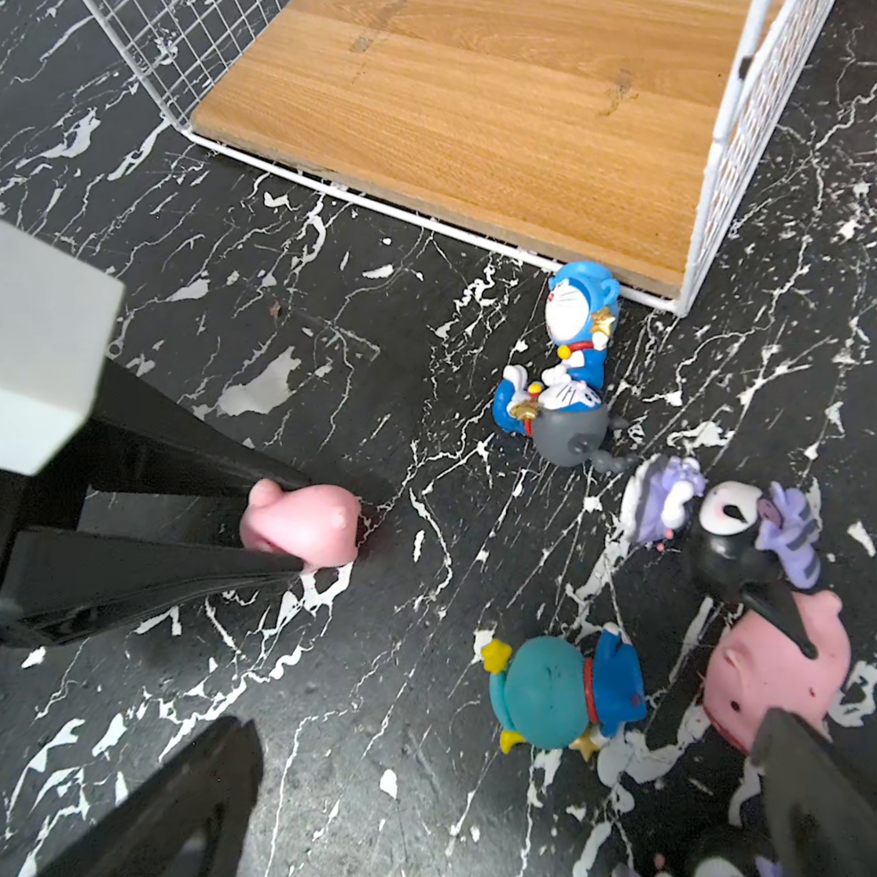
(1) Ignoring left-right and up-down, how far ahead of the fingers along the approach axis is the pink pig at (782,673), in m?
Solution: 0.043 metres
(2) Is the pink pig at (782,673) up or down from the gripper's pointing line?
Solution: down
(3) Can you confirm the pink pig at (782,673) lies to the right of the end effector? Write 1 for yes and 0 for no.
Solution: 1
